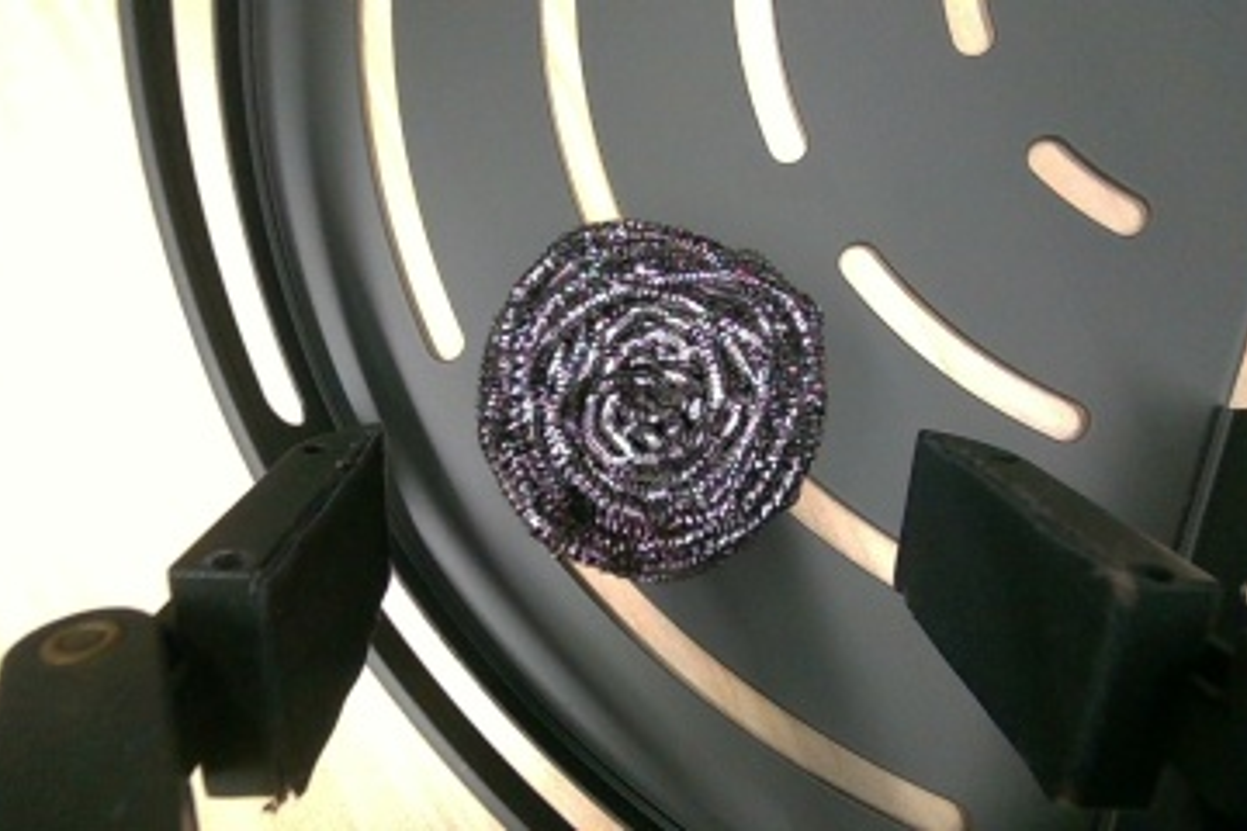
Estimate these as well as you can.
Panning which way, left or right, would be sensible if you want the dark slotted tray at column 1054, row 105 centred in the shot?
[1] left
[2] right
[2] right

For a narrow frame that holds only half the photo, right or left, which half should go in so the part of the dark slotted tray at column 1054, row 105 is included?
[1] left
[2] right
[2] right

